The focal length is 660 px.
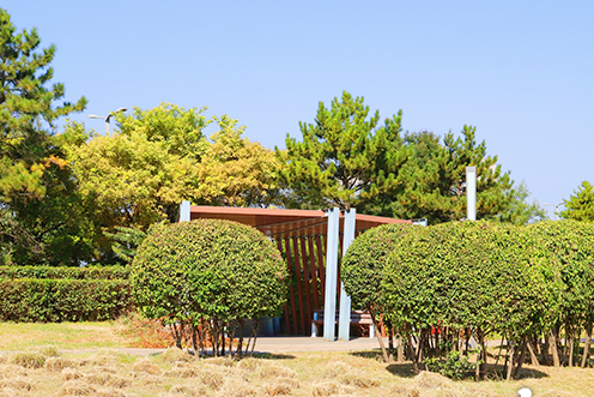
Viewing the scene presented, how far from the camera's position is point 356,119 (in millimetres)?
32525

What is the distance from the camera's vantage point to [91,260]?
88.6 ft

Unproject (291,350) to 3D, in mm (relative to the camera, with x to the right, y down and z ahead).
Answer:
(-98, 2780, 11916)

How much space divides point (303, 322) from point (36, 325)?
21.9ft

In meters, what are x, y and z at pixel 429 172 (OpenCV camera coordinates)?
(5.97, -1.19, 29.56)

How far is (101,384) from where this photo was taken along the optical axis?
7.17 m

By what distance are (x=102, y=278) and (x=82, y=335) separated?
166 inches

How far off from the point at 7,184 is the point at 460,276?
16850mm

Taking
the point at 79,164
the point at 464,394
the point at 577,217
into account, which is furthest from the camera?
the point at 577,217

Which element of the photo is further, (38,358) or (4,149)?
(4,149)

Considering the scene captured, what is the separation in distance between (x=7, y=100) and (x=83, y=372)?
1605 cm

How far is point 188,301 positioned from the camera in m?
8.76

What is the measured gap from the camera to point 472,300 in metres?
7.53

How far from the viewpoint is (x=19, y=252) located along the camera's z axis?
77.6 feet

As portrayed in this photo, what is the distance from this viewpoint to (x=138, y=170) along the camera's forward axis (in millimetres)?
25727

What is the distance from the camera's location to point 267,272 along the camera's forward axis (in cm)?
899

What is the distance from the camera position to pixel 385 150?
30262 mm

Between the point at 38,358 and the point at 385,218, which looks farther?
the point at 385,218

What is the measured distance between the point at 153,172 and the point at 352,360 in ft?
59.9

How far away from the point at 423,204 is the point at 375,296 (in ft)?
61.1

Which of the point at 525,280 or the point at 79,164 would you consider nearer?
the point at 525,280

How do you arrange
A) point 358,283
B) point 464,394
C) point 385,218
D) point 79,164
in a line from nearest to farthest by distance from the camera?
point 464,394 → point 358,283 → point 385,218 → point 79,164

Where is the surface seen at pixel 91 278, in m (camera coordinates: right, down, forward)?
(-5.63, 2.20, 17.94)
